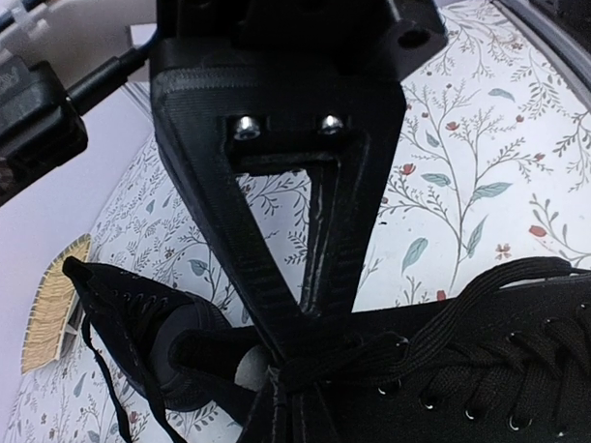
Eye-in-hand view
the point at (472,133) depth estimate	22cm.
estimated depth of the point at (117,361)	22cm.
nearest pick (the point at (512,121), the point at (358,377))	The point at (358,377).
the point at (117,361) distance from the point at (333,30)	27cm.
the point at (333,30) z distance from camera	7cm.
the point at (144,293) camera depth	24cm.
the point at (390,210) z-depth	22cm.
